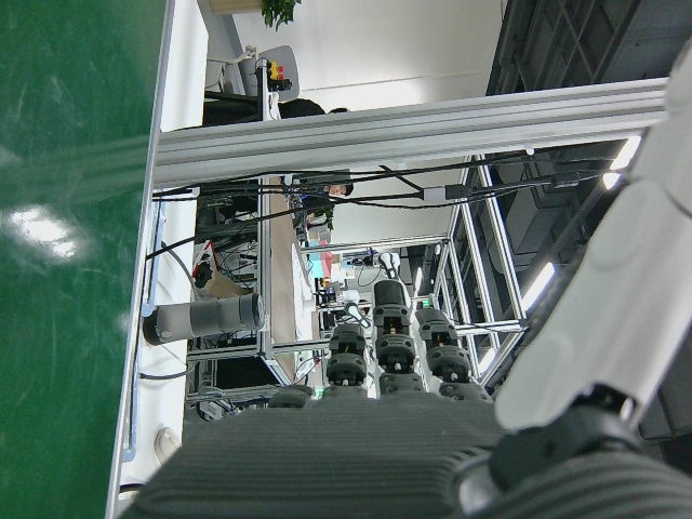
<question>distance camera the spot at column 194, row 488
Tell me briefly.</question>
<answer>0.075 m from the camera.</answer>
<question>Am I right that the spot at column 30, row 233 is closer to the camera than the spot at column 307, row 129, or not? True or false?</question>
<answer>true</answer>
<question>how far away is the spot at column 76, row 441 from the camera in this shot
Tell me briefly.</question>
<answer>About 0.244 m from the camera.</answer>
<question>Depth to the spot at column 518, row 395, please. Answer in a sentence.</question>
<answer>It's about 0.073 m away.</answer>
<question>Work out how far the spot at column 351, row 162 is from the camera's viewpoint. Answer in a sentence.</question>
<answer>It's about 0.558 m away.</answer>
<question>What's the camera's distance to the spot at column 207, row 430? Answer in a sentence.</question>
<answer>Its depth is about 0.089 m.</answer>
